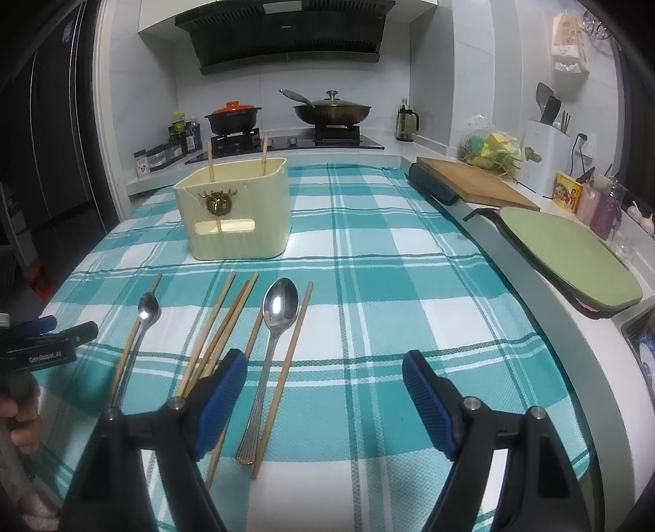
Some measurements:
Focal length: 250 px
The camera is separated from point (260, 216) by thirteen inches.
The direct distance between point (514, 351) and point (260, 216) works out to fourteen inches.
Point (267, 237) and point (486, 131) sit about thirty-two inches from each other.
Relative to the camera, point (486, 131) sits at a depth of twenty-four inches.
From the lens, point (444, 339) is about ten inches away.
